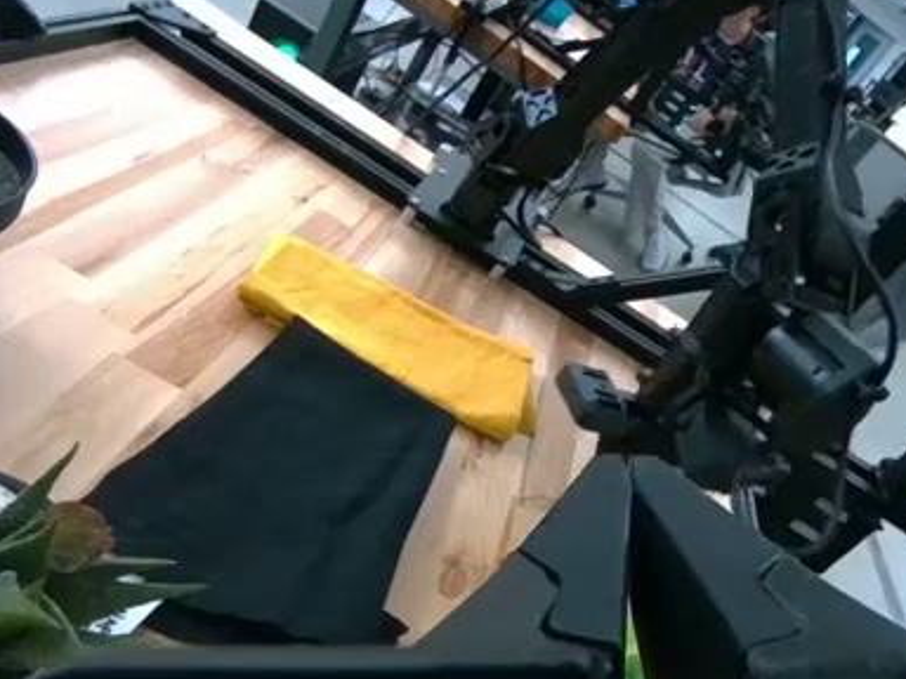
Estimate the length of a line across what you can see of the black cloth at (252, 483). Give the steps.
Real span: about 15.2 cm
Edge pixels: (139, 453), (408, 524)
Span in the image = sqrt((408 - 139)^2 + (524 - 453)^2) = 278 px
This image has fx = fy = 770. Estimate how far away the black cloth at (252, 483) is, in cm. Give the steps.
Distance from the camera = focal length * real span / span in the image = 770 * 15.2 / 278 = 42.1 cm
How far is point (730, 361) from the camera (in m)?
0.521
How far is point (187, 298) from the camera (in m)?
0.520
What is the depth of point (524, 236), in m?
0.816
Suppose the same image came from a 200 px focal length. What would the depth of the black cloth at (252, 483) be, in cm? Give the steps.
Distance from the camera = focal length * real span / span in the image = 200 * 15.2 / 278 = 10.9 cm
